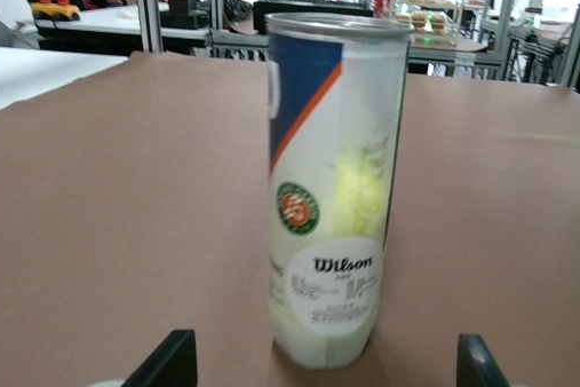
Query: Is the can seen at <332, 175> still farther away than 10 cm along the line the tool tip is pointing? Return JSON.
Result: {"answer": false}
